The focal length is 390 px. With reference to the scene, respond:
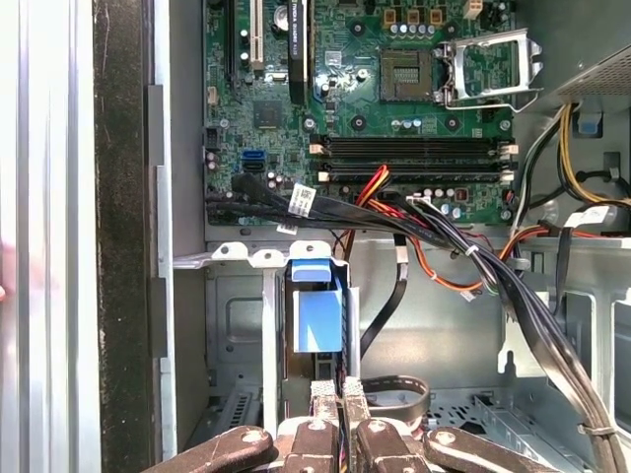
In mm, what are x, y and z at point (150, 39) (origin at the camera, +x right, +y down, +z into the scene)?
(-64, -79, 152)

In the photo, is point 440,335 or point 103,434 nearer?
point 103,434

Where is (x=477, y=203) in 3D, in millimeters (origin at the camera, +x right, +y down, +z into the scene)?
(132, -30, 314)

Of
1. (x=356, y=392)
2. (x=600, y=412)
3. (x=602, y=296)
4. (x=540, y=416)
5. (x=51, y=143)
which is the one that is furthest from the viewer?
(x=51, y=143)

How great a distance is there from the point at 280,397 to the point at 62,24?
1.116 ft

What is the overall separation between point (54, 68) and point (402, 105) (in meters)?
0.28

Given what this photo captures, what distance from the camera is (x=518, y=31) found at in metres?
0.29

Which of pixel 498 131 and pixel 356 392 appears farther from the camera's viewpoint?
pixel 498 131

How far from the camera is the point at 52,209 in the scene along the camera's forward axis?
31.6 cm

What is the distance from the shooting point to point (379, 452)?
0.09m

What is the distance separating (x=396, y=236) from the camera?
26.5 centimetres

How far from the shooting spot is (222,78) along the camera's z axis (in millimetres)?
302

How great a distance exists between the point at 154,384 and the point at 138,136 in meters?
0.10

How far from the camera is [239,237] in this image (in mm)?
317

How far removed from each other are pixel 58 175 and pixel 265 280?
248mm

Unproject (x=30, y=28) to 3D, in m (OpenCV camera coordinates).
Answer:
(-0.229, -0.172, 0.313)

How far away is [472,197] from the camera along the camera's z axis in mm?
313

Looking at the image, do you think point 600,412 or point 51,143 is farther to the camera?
point 51,143

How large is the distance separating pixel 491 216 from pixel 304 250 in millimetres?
209

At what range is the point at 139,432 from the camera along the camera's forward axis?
0.490 ft

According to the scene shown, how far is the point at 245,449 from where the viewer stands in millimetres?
93

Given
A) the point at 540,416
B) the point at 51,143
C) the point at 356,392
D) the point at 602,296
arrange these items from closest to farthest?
the point at 356,392 < the point at 602,296 < the point at 540,416 < the point at 51,143

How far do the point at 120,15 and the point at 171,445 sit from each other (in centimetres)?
17.0
